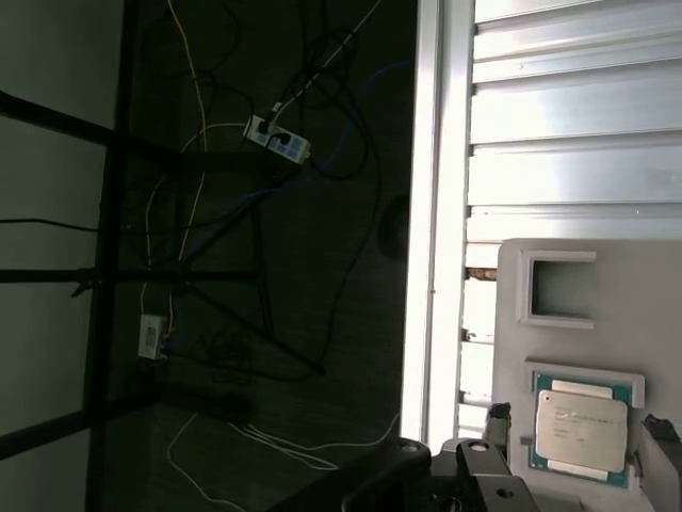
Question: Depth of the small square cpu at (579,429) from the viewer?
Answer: 21.6 cm

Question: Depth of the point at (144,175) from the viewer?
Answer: 148.2 cm

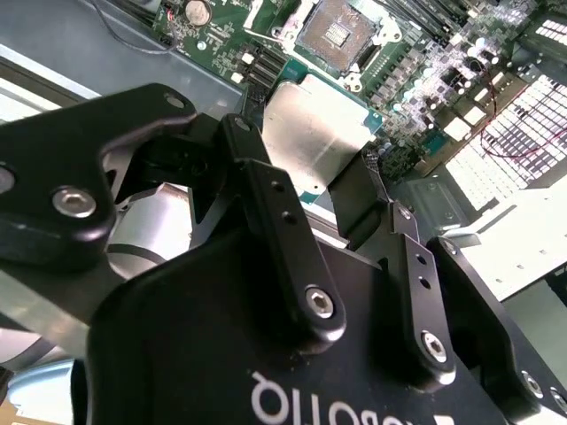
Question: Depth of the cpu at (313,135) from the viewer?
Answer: 15.2 cm

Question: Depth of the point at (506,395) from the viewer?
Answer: 8.8 cm

